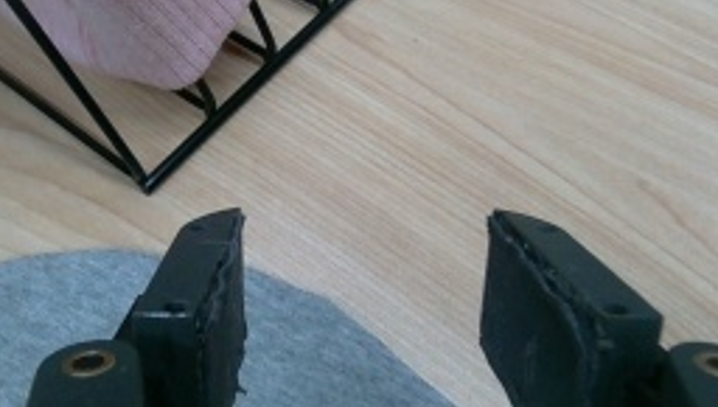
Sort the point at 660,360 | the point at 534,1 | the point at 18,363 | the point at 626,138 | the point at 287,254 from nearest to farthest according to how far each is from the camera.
the point at 660,360, the point at 18,363, the point at 287,254, the point at 626,138, the point at 534,1

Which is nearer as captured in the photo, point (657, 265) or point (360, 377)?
point (360, 377)

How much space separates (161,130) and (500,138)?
0.112 metres

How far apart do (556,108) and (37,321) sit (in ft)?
0.573

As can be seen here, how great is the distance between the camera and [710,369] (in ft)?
0.214

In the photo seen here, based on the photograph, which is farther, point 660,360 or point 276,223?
point 276,223

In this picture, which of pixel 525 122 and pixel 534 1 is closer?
pixel 525 122

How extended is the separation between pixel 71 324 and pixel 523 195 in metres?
0.138

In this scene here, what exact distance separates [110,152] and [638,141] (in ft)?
0.561

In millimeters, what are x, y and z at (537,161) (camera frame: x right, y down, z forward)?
(57, -13, 201)

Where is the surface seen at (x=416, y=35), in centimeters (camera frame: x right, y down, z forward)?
(2.0, -6.1, 22.5)

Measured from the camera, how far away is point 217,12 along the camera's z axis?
0.597 feet

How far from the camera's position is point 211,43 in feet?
0.607

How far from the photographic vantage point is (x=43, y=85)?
0.204 meters

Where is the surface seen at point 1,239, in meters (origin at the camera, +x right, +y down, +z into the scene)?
(-0.107, 0.011, 0.175)

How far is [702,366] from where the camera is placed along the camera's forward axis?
0.066 meters

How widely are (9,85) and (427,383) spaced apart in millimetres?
167

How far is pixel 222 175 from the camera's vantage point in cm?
19.1

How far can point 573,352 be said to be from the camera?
0.235 ft

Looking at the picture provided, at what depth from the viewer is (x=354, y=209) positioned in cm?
18.8

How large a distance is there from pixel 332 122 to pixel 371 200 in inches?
1.27

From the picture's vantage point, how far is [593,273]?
7.8cm

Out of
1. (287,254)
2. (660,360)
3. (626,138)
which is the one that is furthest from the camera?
(626,138)
